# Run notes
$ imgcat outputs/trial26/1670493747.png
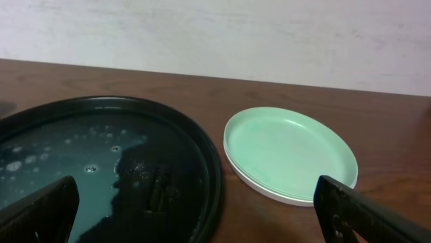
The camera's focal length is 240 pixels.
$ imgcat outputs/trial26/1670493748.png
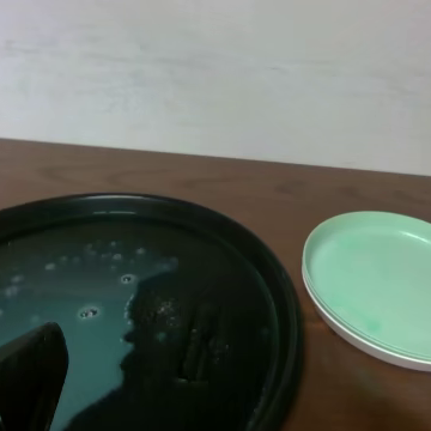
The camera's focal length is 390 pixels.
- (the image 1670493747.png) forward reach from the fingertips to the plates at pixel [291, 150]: 24.3 centimetres
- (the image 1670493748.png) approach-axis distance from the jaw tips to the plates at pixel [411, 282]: 24.3 centimetres
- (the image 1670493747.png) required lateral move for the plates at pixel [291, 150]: right
